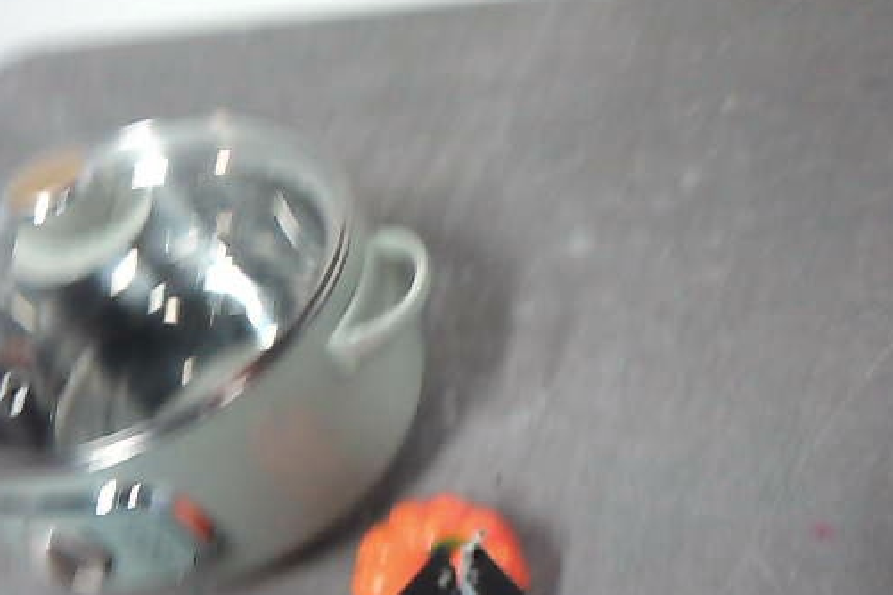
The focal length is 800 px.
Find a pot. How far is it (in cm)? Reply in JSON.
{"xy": [163, 360], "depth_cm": 50.4}
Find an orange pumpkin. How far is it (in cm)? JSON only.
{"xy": [396, 547], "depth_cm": 36.2}
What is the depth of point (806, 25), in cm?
59.7
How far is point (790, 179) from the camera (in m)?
0.51
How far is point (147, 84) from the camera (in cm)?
81.8
